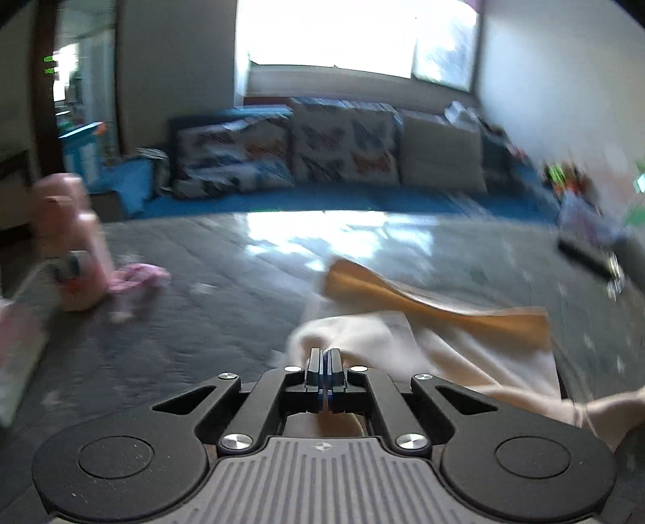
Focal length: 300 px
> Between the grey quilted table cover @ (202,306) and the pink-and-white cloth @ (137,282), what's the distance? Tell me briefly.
It's about 94 millimetres.
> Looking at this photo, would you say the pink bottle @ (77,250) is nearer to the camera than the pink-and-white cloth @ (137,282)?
yes
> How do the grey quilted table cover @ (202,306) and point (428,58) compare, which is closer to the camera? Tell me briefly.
The grey quilted table cover @ (202,306) is nearer the lens.
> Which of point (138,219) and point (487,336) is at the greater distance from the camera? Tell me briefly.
The farther one is point (138,219).
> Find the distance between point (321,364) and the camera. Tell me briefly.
It's about 121 millimetres away.
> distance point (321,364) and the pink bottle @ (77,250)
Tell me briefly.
Somewhere around 287 millimetres.
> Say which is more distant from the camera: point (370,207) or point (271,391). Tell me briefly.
Point (370,207), I'd say.
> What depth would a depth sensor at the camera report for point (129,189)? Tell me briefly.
Around 1034 millimetres.
